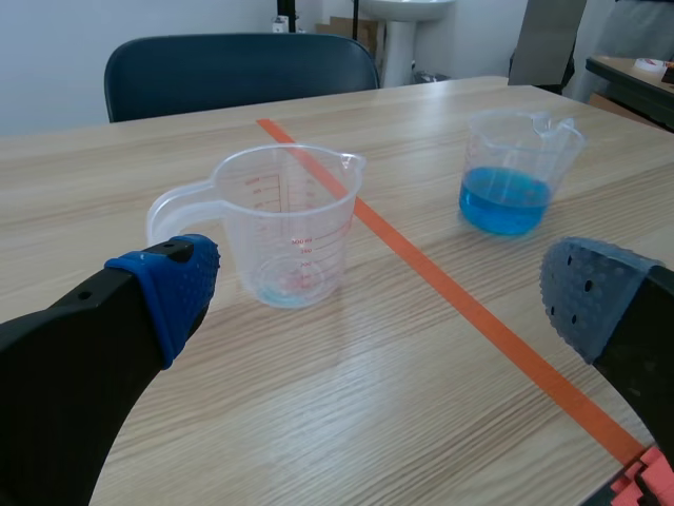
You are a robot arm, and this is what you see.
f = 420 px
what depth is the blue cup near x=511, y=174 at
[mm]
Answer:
~329mm
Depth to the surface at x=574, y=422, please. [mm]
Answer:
~228mm
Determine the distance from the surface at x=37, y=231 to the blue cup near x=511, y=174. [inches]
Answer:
~15.4in
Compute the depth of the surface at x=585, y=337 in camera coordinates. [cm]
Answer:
~9.4cm
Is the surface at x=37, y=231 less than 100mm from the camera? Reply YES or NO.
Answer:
NO
